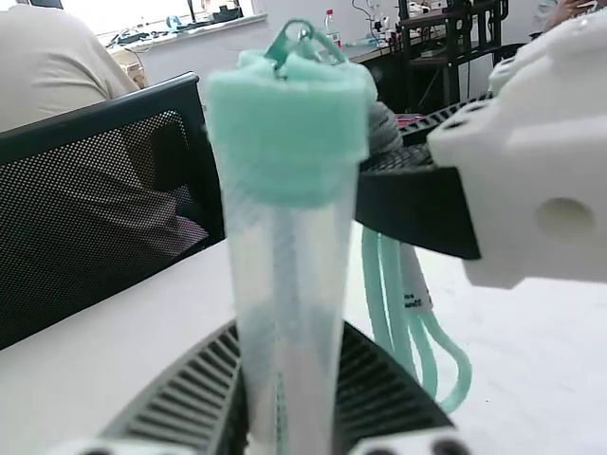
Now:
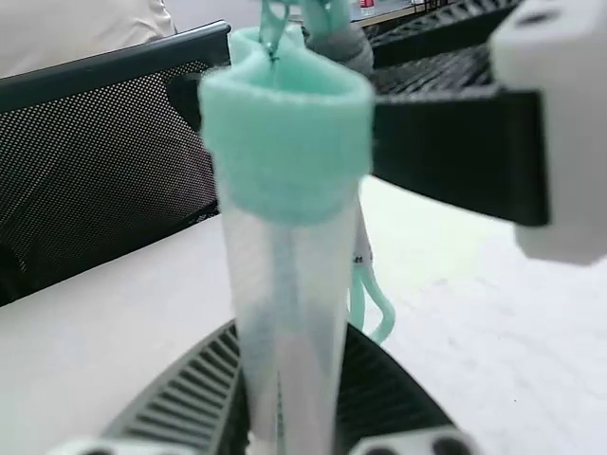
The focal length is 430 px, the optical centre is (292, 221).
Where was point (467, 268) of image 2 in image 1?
[445, 276]
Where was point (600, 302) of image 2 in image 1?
[575, 295]
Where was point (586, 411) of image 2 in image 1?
[569, 399]
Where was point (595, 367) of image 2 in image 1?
[574, 356]
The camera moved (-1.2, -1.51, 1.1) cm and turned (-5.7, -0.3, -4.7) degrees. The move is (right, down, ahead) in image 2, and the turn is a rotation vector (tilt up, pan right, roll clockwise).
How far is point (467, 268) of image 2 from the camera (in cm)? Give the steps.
Match in image 1: (445, 276)
Lens distortion: small
Without the rotation = (445, 276) rotated by (5.7, 0.3, 4.7) degrees = (443, 245)
Disparity in x = 443 - 467 = -24 px
Pixels from centre = 443 - 292 = 151 px
Depth = (focal length * move right - pixels from centre * move ahead) / disparity = (430 * (-1.2) - 151 * 1.1) / (-24) = (-516 - 166.1) / (-24) = -682.1 / (-24) = 28.4 cm
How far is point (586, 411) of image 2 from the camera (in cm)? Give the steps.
Match in image 1: (569, 399)
Lens distortion: small
Without the rotation = (569, 399) rotated by (5.7, 0.3, 4.7) degrees = (548, 372)
Disparity in y = 372 - 411 = -39 px
Pixels from centre = 372 - 221 = 151 px
Depth = (focal length * move down - pixels from centre * move ahead) / disparity = (430 * (-1.51) - 151 * 1.1) / (-39) = (-649.3 - 166.1) / (-39) = -815.4 / (-39) = 20.9 cm
